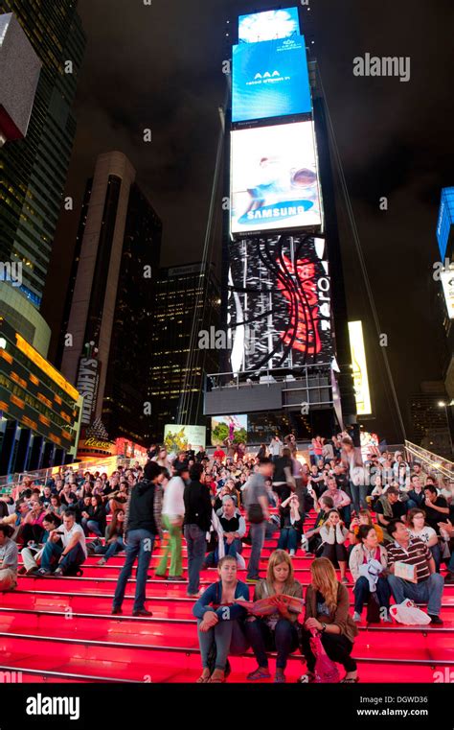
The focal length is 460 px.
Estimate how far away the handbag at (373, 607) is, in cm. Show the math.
Edges: (373, 593), (373, 624)
True size: about 37.5 cm
Apparent size = 624 - 593 = 31 px
Distance = focal length * true size / apparent size = 460 * 37.5 / 31 = 556.5 cm
